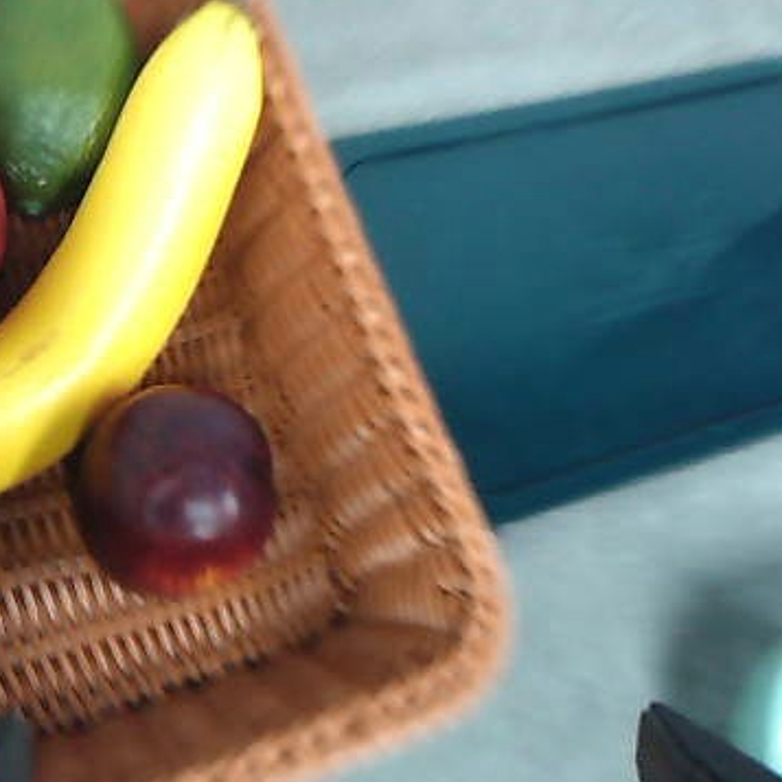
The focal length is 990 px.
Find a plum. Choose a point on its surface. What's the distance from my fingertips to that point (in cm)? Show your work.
Where the fingertips would meet: at (346, 737), depth ≈ 12.3 cm
Plum: at (176, 491), depth ≈ 27.3 cm
Forward = object depth − fingertip depth = 27.3 − 12.3 = 15.0 cm
Right of the fingertips ≈ -4.6 cm
Down from the fingertips ≈ -3.1 cm
Straight-line distance = √(forward² + right² + down²) = √(15.0² + (-4.6)² + (-3.1)²) = 16.0 cm
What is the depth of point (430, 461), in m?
0.297
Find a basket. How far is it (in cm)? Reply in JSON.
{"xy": [366, 607], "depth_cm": 32.5}
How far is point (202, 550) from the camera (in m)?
0.277
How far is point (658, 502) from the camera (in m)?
0.385
